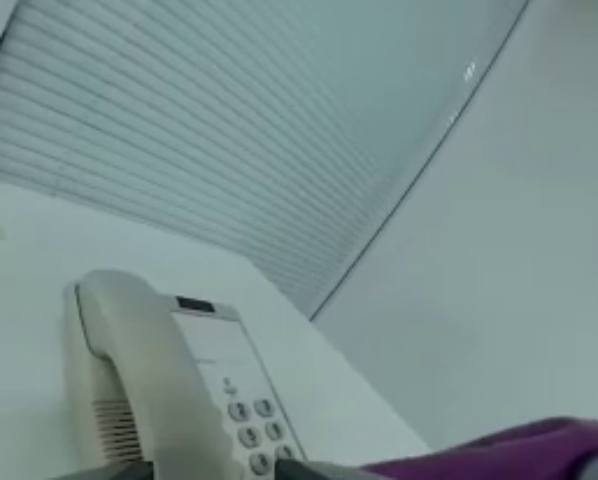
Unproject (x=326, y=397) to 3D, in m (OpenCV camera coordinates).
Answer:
(0.044, 0.215, 0.458)

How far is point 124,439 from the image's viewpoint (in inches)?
5.45

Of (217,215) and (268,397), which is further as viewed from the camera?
(217,215)

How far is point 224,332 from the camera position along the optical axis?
27.8 centimetres

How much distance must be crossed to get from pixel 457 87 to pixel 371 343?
2.772 ft

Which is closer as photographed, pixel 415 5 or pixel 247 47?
pixel 247 47

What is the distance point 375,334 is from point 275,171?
658 mm

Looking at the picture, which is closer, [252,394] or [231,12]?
[252,394]

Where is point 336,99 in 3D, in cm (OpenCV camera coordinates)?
(8.6, -30.8, 76.9)

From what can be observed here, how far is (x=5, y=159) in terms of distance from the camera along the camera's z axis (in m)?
0.401

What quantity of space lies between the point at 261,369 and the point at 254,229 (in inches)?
22.11

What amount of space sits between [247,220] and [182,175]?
209 millimetres

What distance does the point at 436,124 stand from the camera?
3.548ft

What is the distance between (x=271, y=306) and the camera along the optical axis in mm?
641

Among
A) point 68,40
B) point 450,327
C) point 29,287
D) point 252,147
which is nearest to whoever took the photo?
point 29,287

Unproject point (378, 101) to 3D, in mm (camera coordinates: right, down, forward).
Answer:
(198, -339, 861)

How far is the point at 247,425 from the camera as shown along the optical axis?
218 mm

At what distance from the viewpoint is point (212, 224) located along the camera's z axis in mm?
731

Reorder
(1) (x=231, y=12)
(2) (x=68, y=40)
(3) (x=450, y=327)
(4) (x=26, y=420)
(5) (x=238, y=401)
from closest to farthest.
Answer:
(4) (x=26, y=420)
(5) (x=238, y=401)
(2) (x=68, y=40)
(1) (x=231, y=12)
(3) (x=450, y=327)

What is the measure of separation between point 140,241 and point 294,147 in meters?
0.395

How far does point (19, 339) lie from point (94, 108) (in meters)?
0.389

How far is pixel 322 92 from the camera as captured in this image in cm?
73.5

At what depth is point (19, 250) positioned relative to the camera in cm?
29.3
